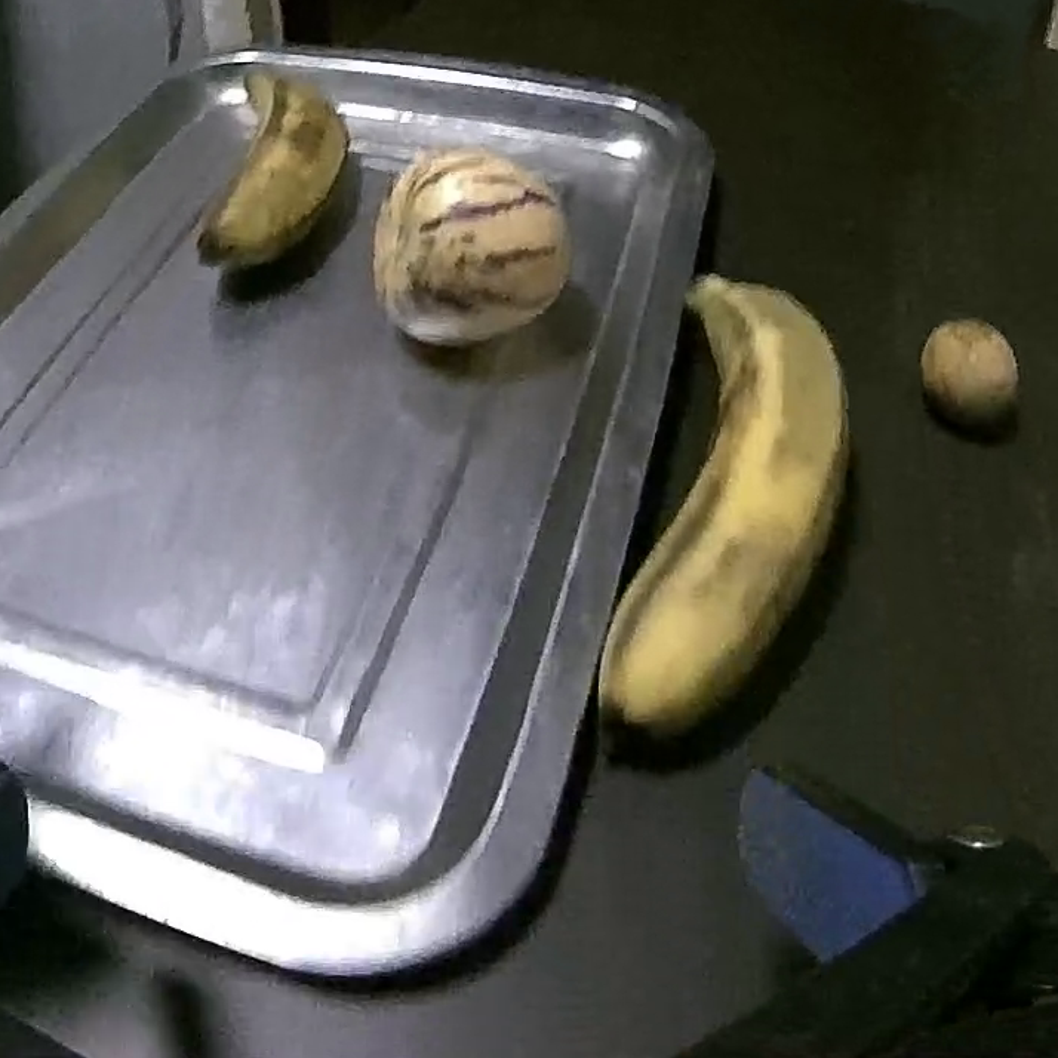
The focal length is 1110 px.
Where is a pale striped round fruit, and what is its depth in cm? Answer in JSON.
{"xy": [471, 245], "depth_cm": 26.1}
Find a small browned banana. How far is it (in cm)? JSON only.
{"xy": [279, 171], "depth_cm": 31.0}
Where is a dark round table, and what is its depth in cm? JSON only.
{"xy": [1039, 701], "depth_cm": 21.7}
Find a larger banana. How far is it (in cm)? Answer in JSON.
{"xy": [750, 508], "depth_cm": 21.3}
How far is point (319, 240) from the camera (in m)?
0.333
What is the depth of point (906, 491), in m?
0.259
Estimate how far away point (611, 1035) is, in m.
0.179
